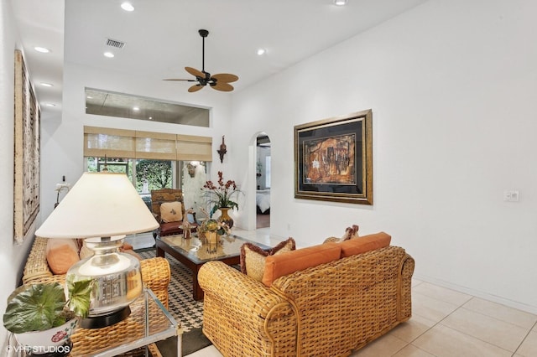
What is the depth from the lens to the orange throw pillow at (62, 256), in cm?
199.3
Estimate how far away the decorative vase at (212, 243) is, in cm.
354.7
